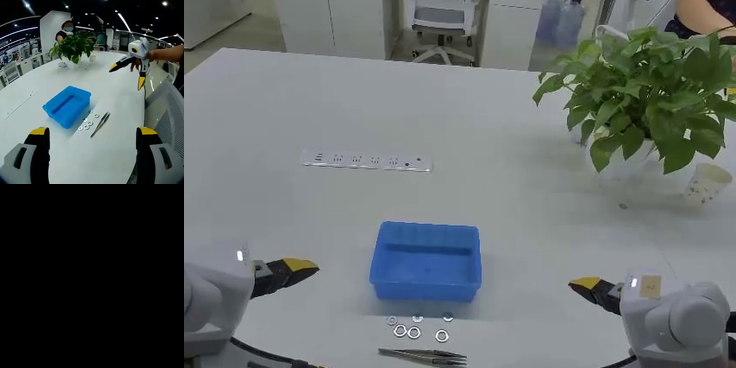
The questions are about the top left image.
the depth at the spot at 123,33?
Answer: 454.4cm
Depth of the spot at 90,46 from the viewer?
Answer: 57.3cm
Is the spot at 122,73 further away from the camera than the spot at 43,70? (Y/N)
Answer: N
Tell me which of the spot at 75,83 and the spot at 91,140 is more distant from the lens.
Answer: the spot at 75,83
